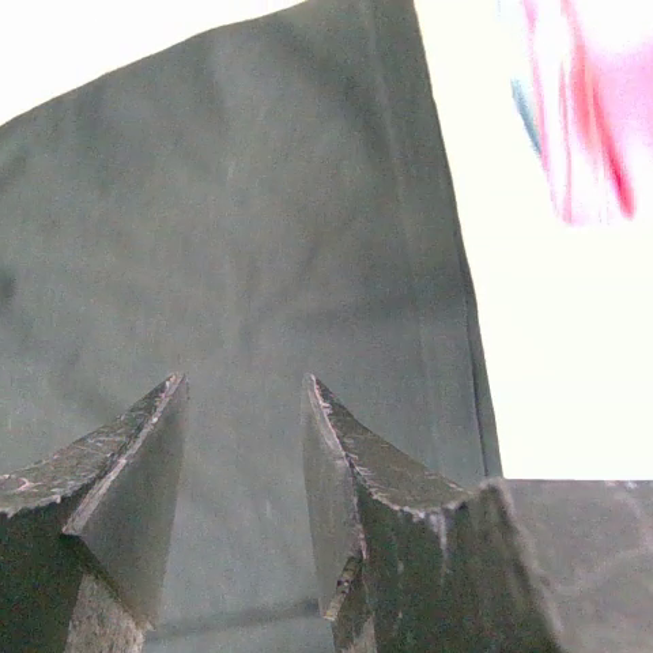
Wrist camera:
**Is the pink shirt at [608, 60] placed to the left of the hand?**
nope

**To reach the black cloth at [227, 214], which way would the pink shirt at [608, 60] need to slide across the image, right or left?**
left

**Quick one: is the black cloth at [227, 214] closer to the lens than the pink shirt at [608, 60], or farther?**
farther

